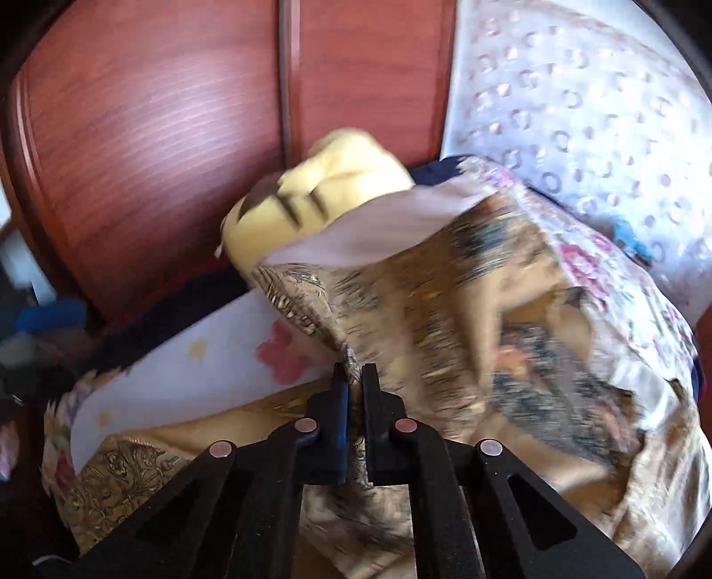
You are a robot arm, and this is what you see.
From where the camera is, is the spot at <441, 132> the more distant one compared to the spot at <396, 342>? Yep.
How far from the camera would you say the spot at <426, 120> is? 889 millimetres.
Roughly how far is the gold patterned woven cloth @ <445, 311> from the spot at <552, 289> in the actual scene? I get 101 millimetres.
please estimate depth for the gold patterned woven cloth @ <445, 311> That's 155 millimetres.
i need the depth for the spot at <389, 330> 157 millimetres from the camera.
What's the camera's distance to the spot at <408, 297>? About 164 millimetres from the camera.
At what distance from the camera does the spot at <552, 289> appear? It's roughly 172 millimetres from the lens.
